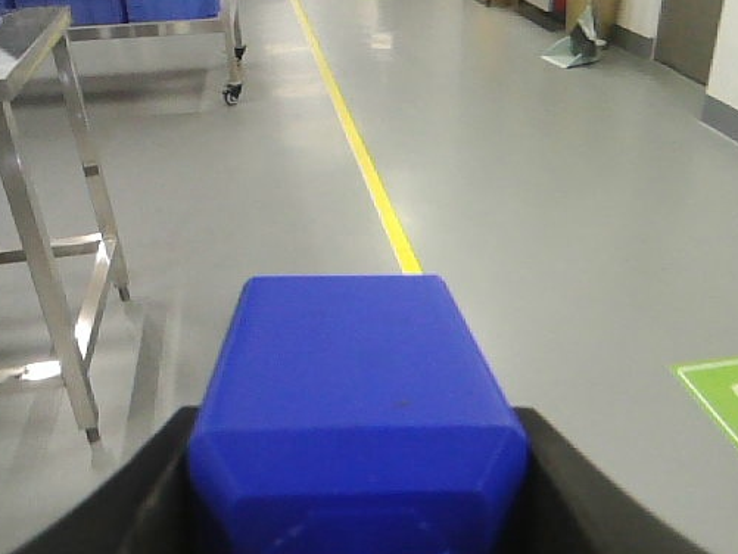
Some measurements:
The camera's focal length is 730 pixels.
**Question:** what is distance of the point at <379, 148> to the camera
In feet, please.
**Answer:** 9.6 feet.

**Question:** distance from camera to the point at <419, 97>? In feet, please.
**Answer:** 11.4 feet.

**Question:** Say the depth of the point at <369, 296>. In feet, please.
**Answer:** 0.5 feet.

